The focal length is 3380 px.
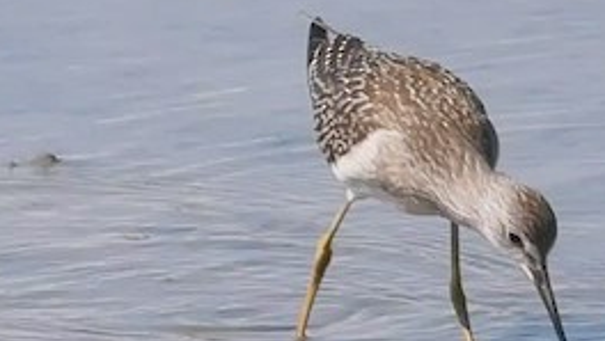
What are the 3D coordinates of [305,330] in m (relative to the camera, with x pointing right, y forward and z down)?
(0.01, 11.50, 0.54)

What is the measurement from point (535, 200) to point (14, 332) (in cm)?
179

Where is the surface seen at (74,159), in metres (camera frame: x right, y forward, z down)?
(-0.87, 12.90, -0.04)

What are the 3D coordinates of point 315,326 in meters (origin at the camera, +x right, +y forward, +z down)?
(0.04, 11.58, 0.53)

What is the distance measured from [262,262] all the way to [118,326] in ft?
3.62

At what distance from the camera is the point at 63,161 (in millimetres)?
12873

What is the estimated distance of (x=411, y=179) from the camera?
39.4 ft

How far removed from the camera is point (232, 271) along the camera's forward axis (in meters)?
12.1

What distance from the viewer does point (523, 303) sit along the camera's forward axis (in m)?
12.1

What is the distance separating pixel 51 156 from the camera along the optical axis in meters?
12.9

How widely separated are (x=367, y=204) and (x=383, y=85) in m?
0.82

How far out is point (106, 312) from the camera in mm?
11438

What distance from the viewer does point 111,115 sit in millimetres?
13351

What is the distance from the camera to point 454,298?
1151 cm

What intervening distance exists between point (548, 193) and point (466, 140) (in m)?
0.76

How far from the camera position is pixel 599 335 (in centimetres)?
1146
